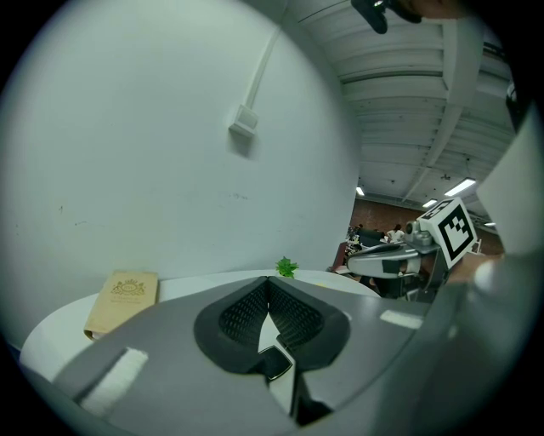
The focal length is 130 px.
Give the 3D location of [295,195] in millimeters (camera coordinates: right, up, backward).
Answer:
(149, 113, -705)

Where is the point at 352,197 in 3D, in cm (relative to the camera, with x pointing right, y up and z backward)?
(120.0, 26.6, -164.4)

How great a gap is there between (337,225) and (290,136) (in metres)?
1.145

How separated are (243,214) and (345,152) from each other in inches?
51.46

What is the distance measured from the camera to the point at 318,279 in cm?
57.3

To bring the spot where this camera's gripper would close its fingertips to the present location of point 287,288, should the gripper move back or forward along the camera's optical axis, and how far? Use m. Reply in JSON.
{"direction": "back", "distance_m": 0.023}

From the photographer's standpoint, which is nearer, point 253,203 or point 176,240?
point 176,240

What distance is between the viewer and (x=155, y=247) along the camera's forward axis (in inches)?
12.23

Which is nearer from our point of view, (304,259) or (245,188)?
(245,188)

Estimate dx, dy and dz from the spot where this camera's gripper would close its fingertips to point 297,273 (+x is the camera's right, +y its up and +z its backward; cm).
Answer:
(13.5, -24.0, -49.6)

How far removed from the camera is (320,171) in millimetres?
855

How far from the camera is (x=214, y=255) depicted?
45.3 cm

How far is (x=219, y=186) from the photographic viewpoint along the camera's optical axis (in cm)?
41.4

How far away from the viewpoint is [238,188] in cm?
46.4

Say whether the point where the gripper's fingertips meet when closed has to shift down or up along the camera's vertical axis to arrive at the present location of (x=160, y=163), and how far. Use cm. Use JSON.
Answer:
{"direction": "up", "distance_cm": 19.6}

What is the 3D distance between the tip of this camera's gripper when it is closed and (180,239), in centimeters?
38.5

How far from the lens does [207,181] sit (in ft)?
1.259

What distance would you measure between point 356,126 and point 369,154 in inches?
47.23

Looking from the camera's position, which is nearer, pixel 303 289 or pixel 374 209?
pixel 303 289

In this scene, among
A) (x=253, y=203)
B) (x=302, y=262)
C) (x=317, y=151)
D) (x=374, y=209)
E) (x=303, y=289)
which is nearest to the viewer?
(x=303, y=289)

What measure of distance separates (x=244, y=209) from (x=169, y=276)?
36.8 cm

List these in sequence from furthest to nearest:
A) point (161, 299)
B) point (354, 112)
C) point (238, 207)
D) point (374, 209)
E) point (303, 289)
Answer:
point (374, 209), point (354, 112), point (238, 207), point (161, 299), point (303, 289)

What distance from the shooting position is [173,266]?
355 millimetres

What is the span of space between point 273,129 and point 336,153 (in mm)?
774

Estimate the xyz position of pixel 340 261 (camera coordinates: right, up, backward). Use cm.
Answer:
(116.2, -75.1, -185.8)

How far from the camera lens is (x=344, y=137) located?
3.588ft

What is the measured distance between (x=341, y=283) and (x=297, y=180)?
595 mm
